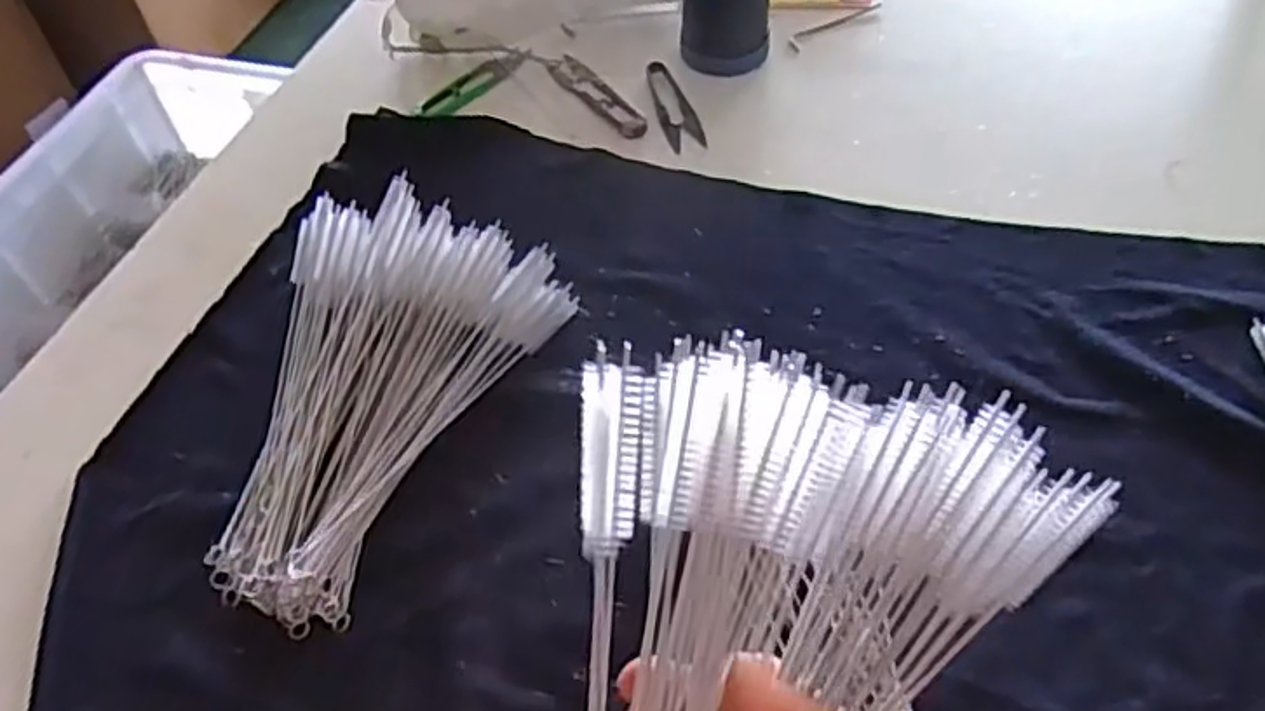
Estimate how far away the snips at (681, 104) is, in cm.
74.5
